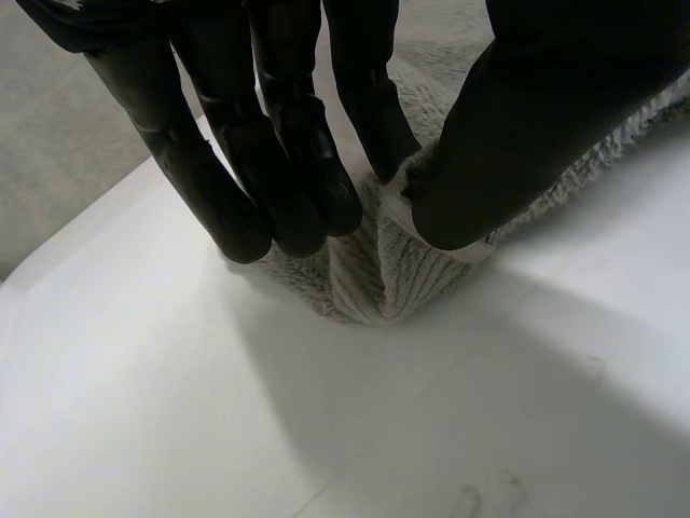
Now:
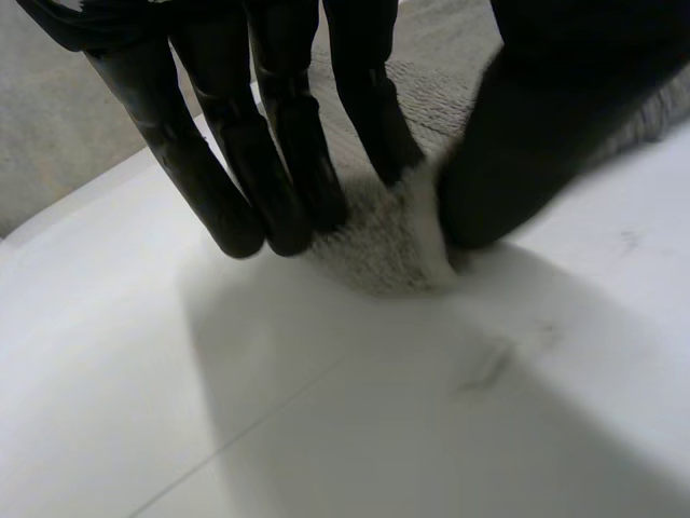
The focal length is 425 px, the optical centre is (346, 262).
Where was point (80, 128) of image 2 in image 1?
[62, 163]
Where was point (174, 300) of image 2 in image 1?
[160, 389]
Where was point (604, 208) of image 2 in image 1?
[574, 312]
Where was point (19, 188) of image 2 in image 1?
[11, 229]
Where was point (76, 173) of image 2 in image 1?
[64, 207]
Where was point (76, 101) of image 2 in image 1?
[53, 136]
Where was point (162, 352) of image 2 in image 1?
[151, 457]
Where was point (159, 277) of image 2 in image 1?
[146, 356]
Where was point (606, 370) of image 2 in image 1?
out of view
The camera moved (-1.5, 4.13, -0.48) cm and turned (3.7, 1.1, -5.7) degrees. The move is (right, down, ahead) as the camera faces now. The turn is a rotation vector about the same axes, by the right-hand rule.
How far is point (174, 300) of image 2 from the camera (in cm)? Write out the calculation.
Same point in image 1: (160, 389)
Lens distortion: small
Without the rotation = (160, 389) rotated by (-3.7, -1.1, 5.7) degrees = (133, 400)
Parallax in y = 400 - 300 = 100 px
Pixels from centre = 400 - 262 = 138 px
Depth = (focal length * move down - pixels from centre * move ahead) / parallax = (425 * 4.13 - 138 * (-0.48)) / 100 = (1755.25 - (-66.24)) / 100 = 1821.49 / 100 = 18.2 cm
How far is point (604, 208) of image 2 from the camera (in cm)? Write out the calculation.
Same point in image 1: (574, 312)
Lens distortion: small
Without the rotation = (574, 312) rotated by (-3.7, -1.1, 5.7) degrees = (559, 362)
Parallax in y = 362 - 208 = 154 px
Pixels from centre = 362 - 262 = 100 px
Depth = (focal length * move down - pixels from centre * move ahead) / parallax = (425 * 4.13 - 100 * (-0.48)) / 154 = (1755.25 - (-48)) / 154 = 1803.25 / 154 = 11.7 cm
